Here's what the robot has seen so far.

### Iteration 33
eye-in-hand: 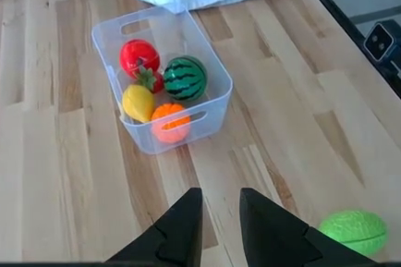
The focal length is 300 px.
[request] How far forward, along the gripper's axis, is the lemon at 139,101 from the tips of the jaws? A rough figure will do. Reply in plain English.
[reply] Along where the gripper points, the separation between its tips and the lemon at 139,101 is 0.29 m.

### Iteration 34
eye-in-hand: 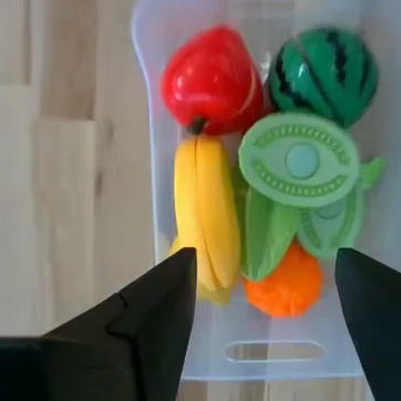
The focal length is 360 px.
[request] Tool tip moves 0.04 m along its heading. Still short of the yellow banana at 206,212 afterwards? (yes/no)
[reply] Yes.
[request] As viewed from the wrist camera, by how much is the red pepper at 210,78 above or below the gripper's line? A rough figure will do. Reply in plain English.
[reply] In the end effector frame, the vertical misalignment between the approach axis and the red pepper at 210,78 is 0.05 m up.
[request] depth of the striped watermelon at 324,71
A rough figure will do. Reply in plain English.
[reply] The striped watermelon at 324,71 appears at a camera distance of 0.19 m.
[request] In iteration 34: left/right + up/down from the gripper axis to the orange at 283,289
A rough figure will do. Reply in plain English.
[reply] The end effector points straight at the orange at 283,289 after shifting 0.02 m right and 0.07 m down.
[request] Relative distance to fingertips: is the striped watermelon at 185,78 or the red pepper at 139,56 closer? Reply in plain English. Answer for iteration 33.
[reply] Given the striped watermelon at 185,78 and the red pepper at 139,56, the closer one to the gripper is the striped watermelon.
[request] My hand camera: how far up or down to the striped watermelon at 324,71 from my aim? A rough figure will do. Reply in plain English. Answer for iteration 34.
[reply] In the wrist camera image, the vertical offset of the striped watermelon at 324,71 from the gripper's pointing line is 0.06 m up.
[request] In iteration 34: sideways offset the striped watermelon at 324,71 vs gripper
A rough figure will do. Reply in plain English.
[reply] To line the gripper up with the striped watermelon at 324,71, it needs to move 0.03 m right.
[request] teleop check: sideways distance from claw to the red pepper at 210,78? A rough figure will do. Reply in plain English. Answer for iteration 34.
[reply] The TCP must translate sideways to align with the red pepper at 210,78, by 0.03 m left.
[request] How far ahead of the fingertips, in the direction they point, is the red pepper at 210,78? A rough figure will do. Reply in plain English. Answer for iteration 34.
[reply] The gripper's remaining advance to be level with the red pepper at 210,78 is 0.11 m.
